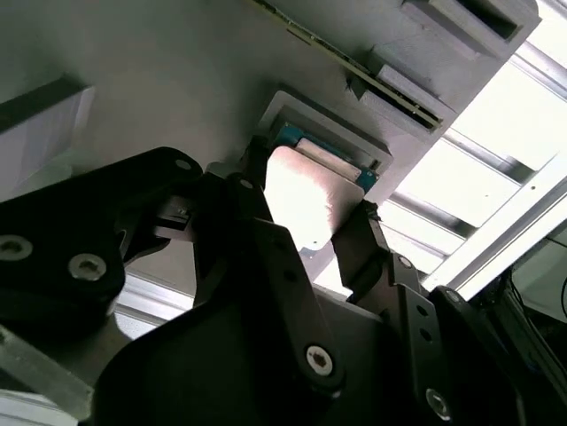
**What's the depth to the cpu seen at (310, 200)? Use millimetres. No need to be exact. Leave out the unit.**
144

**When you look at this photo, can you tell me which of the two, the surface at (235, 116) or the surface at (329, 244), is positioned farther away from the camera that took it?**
surface at (329, 244)

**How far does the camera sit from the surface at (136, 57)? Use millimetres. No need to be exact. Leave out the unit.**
142

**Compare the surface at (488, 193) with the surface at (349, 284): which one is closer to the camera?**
surface at (349, 284)

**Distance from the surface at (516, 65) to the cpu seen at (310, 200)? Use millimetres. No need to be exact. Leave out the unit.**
104

